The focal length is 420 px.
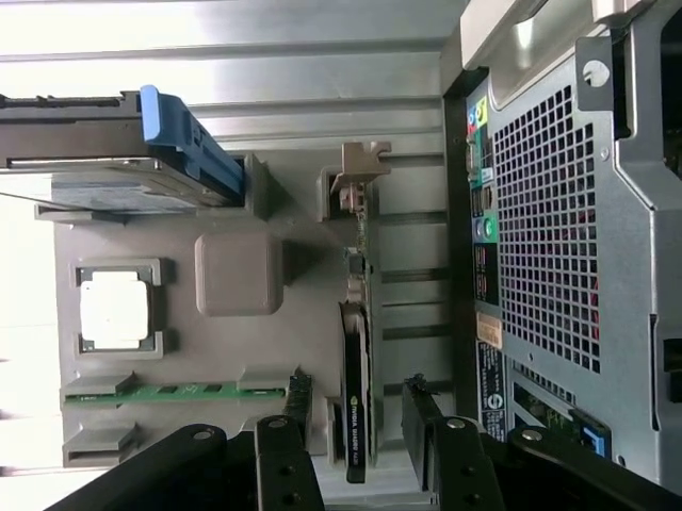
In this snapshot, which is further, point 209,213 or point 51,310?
point 51,310

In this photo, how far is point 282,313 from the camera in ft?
0.94

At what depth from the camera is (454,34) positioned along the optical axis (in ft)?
0.82

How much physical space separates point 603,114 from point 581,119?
0.041ft

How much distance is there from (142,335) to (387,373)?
165mm

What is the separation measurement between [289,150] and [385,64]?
9.0cm

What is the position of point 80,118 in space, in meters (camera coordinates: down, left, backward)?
(-0.045, 0.082, -0.131)

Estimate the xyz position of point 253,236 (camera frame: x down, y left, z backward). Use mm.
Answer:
(-8, 30, -145)

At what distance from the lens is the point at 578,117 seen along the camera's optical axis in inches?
6.20

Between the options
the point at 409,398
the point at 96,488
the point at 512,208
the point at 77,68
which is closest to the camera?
the point at 96,488

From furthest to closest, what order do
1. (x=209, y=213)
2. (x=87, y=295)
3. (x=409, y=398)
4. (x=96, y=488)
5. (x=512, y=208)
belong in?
1. (x=87, y=295)
2. (x=209, y=213)
3. (x=512, y=208)
4. (x=409, y=398)
5. (x=96, y=488)

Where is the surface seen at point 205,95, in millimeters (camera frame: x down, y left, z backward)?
(-114, 93, -286)

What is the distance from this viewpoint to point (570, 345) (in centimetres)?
17.0

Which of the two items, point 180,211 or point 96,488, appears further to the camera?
point 180,211

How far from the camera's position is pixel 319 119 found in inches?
11.38

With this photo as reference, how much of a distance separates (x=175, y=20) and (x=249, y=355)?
9.24 inches

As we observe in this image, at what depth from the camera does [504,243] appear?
22.8 centimetres

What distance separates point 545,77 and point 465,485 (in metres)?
0.17

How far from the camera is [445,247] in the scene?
0.964ft

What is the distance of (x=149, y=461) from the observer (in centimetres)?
8.5

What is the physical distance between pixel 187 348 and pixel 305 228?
0.374 ft

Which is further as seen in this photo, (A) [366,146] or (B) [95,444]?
(B) [95,444]

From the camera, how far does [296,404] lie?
0.411 feet
